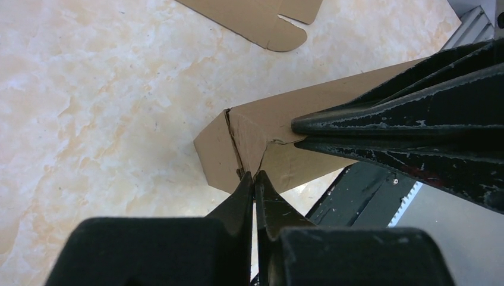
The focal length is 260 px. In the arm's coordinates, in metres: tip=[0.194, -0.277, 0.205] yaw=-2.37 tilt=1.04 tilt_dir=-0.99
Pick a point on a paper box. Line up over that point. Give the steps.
Paper box: at (243, 143)
Where the gripper would land: (213, 177)
Offset right in the image ≈ -0.008 m (as if seen from straight overhead; perspective puts the point's pixel right of the landing spot)
Offset up in the image ≈ 0.019 m
Image right, in the arm's axes = (cos(yaw), sin(yaw)) = (cos(-2.37), sin(-2.37)) = (-0.717, -0.697)
Image up, in the arm's axes = (-sin(yaw), cos(yaw)) = (0.697, -0.717)
Move = offset right × image right + offset up × image up = -0.008 × (-0.717, -0.697) + 0.019 × (0.697, -0.717) = (0.019, -0.008) m
Target = tip + move = (0.194, -0.277) + (0.019, -0.008) = (0.213, -0.285) m
Distance to move = √(0.019² + (-0.008)²) = 0.021 m
Lined up to begin with (within 0.02 m)? 0.021 ≥ 0.02, so no
